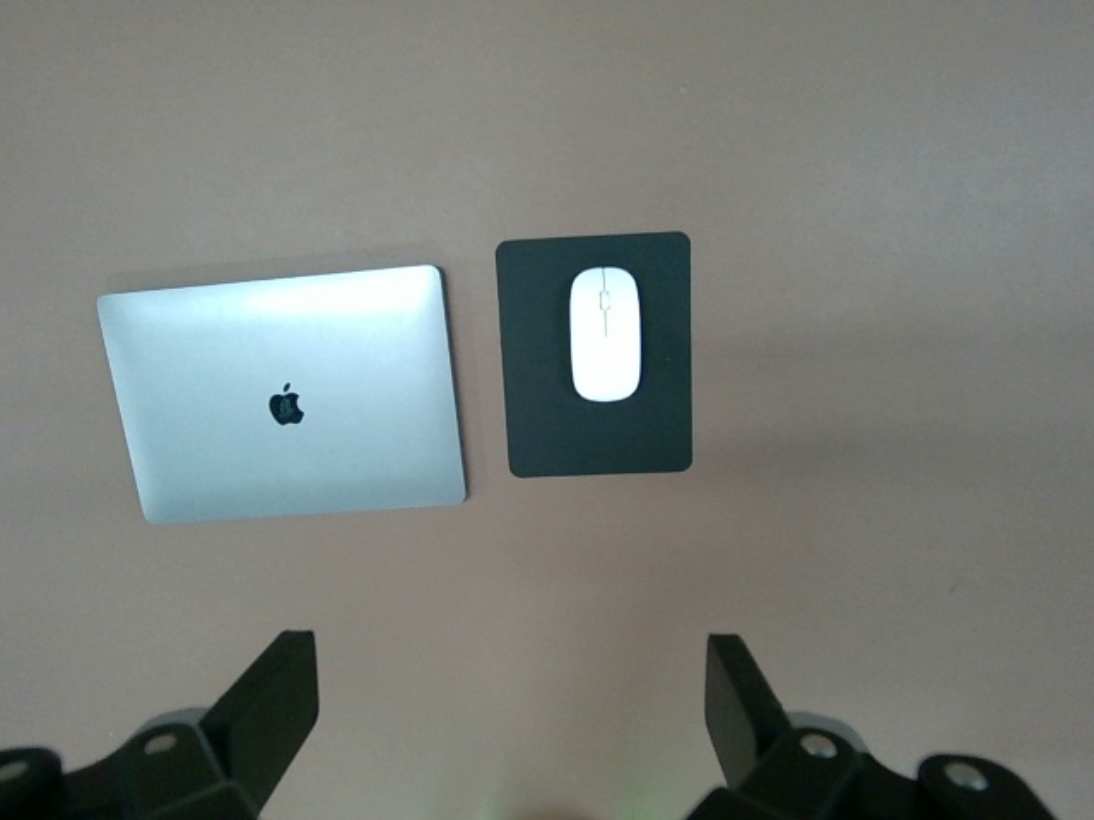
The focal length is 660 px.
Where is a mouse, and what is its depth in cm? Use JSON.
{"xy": [604, 333], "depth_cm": 56.5}
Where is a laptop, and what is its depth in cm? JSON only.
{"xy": [291, 402], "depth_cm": 58.6}
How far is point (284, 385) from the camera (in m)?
0.583
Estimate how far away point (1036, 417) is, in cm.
57.9
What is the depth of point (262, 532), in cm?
62.0
